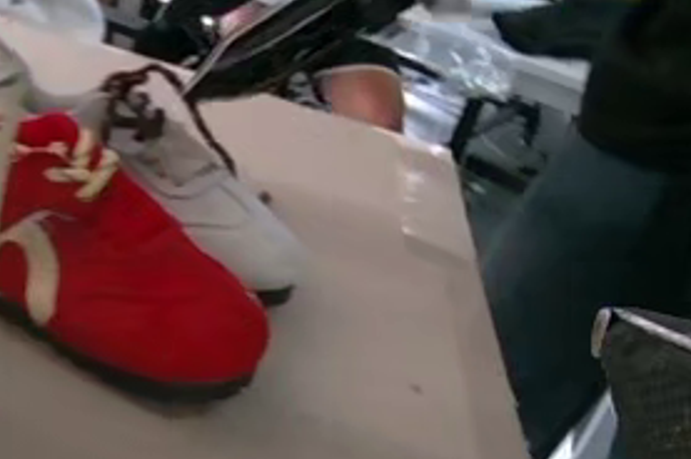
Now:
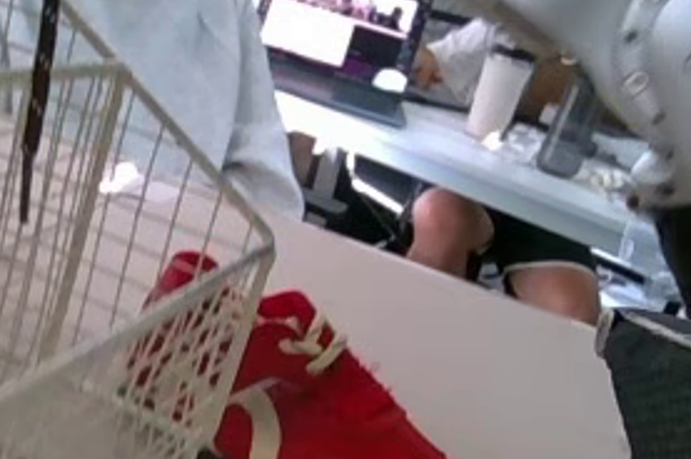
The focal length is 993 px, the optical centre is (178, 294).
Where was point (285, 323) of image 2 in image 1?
[50, 149]
